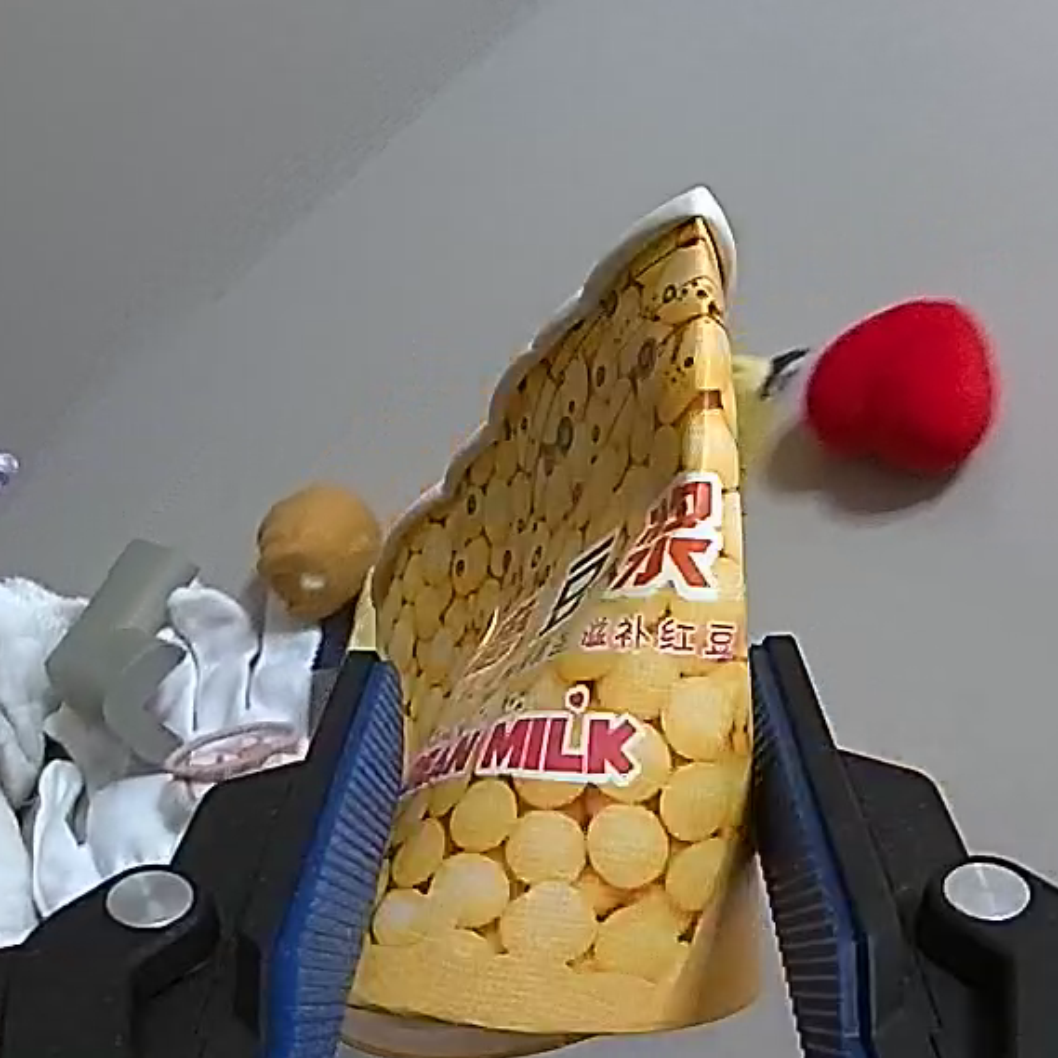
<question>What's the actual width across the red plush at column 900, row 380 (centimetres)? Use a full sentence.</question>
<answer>The estimated width of the red plush at column 900, row 380 is 4.8 cm.</answer>
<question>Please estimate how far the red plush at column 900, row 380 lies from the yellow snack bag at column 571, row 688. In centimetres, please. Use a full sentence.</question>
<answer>The distance of the red plush at column 900, row 380 from the yellow snack bag at column 571, row 688 is about 17.4 cm.</answer>
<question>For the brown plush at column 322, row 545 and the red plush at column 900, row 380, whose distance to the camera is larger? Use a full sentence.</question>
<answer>Comparing the red plush at column 900, row 380 and the brown plush at column 322, row 545, the more distant object is the brown plush.</answer>
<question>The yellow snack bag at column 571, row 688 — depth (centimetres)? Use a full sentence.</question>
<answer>The z-distance from the camera to the yellow snack bag at column 571, row 688 is 10.8 cm.</answer>
